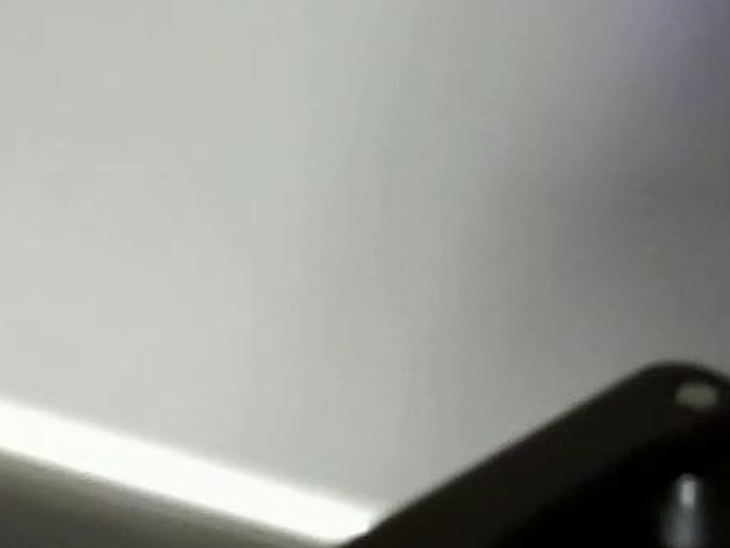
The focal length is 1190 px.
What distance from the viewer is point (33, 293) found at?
7.39 inches

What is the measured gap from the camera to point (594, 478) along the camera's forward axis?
0.345 feet

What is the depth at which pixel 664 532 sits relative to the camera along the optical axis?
0.12m

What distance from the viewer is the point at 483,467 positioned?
0.359ft

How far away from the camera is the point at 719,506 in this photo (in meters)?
0.12

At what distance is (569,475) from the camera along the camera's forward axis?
10.6 cm
